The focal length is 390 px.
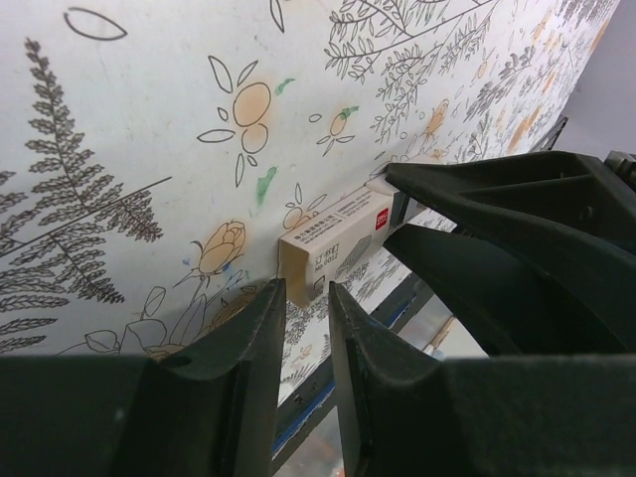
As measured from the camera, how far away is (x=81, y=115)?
7.0cm

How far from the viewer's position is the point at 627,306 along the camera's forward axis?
0.107 metres

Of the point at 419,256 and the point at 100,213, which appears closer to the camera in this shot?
the point at 100,213

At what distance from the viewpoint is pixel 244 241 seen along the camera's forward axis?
127 mm

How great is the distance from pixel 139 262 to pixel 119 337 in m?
0.024

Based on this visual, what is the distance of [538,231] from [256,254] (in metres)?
0.096

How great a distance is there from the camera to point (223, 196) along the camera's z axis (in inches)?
4.29

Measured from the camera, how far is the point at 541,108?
0.419 m

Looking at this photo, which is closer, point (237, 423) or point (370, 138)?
point (237, 423)

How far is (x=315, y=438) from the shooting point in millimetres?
377

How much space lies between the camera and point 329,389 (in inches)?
12.71

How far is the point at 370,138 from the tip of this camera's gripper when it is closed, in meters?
0.065

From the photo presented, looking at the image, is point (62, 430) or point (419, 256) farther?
point (419, 256)

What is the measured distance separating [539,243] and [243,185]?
0.326ft

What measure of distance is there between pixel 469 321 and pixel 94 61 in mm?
157

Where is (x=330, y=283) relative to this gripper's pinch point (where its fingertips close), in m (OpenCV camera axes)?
(0.009, -0.003, -0.006)

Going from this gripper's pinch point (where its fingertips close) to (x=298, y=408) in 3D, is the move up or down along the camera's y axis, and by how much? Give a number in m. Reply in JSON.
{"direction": "down", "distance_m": 0.106}

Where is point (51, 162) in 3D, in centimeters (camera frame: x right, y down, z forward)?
(-4.7, -1.4, 7.0)

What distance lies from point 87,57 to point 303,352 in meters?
0.189

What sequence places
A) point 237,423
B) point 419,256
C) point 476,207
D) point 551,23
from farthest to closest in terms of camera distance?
point 551,23 > point 419,256 > point 476,207 > point 237,423

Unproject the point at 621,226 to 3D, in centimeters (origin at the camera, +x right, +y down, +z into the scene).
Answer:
(10.3, -0.5, 12.7)

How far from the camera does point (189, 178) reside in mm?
96

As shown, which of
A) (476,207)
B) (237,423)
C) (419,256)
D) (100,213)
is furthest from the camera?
(419,256)

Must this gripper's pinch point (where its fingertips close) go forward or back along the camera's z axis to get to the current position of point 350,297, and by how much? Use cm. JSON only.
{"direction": "back", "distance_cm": 2.8}

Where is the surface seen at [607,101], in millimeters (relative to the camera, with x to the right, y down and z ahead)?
(432, -203, 559)

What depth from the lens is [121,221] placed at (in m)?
0.088

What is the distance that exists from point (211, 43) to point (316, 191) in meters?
0.072
